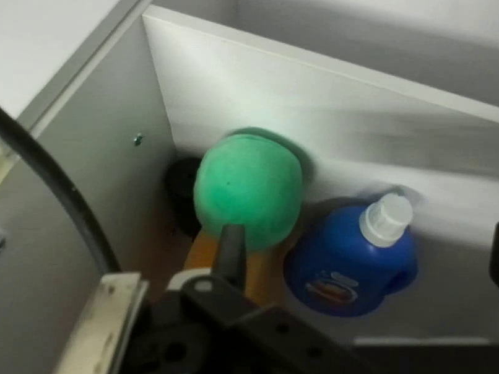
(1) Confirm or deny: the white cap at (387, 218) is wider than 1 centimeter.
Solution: yes
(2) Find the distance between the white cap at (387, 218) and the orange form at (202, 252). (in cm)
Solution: It's about 11.4 centimeters.
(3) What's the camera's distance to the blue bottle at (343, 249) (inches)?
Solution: 10.7 inches or so.
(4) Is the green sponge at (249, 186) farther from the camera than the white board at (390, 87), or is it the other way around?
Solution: It would be the green sponge.
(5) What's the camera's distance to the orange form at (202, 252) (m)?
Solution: Its depth is about 0.279 meters.
